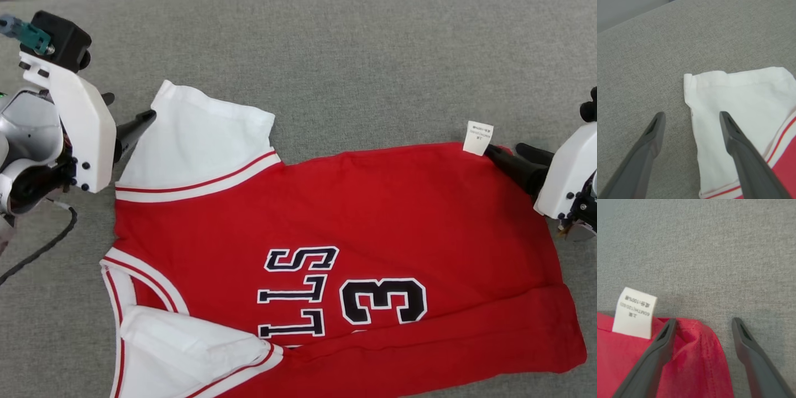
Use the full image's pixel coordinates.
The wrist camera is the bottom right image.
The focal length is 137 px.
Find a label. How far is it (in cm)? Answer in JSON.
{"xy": [634, 312], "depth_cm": 8.4}
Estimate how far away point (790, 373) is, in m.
0.079
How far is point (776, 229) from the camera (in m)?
0.098
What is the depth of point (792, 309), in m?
0.084
